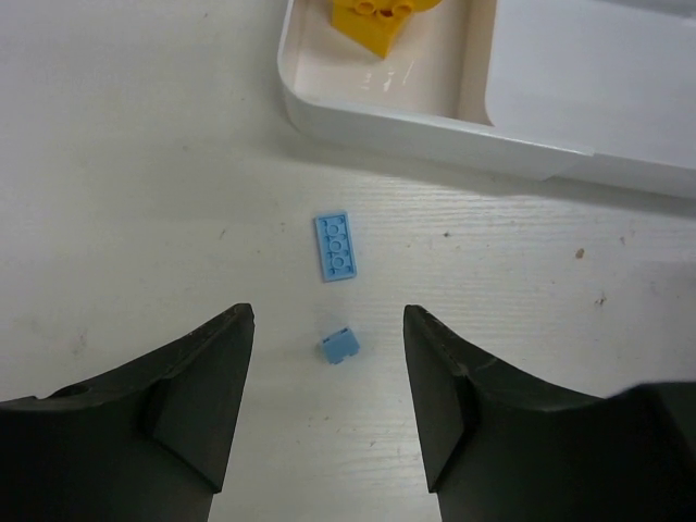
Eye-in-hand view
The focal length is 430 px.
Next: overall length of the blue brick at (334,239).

It measures roughly 3.2 centimeters.

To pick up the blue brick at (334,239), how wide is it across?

Roughly 1.6 centimeters.

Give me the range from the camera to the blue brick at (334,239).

The depth is 20.4 centimeters.

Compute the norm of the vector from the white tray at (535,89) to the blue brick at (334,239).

The distance is about 12.9 centimeters.

